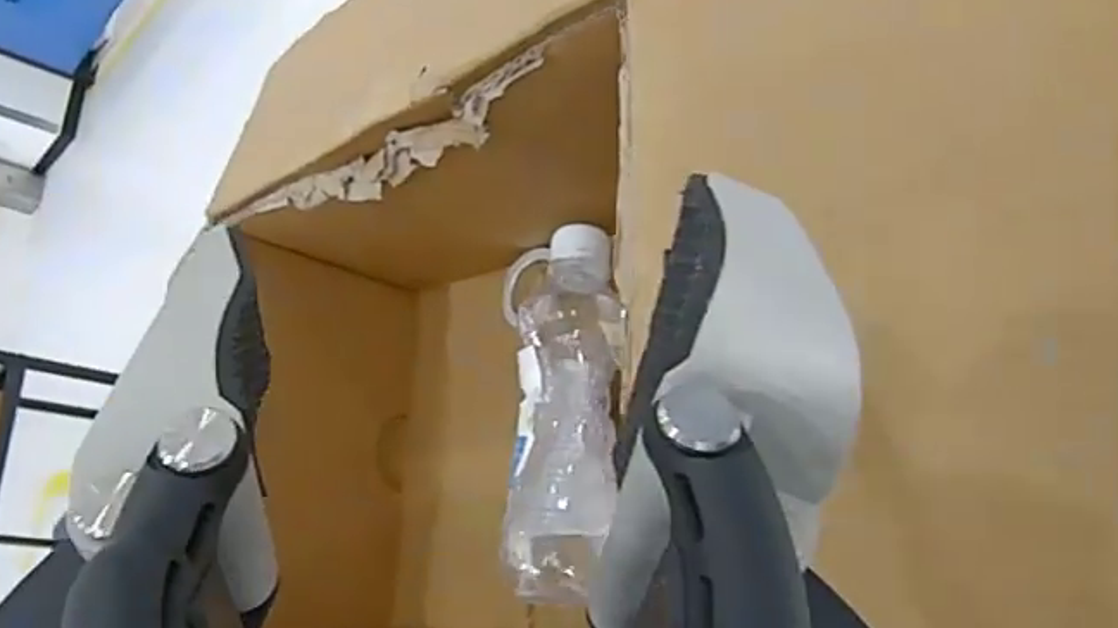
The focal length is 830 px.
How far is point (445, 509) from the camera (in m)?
0.504
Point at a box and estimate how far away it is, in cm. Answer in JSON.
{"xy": [930, 68], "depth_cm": 20.1}
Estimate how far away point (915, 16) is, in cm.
20.6
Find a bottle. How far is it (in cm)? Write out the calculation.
Pixel: (563, 492)
Edges: (560, 601), (565, 227)
Span in pixels = √((565 − 560)² + (601 − 227)²) = 374 px
Actual span ≈ 17.5 cm
Distance = focal length × actual span ÷ span in pixels = 830 × 17.5 ÷ 374 = 38.8 cm
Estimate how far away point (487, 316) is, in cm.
51.5
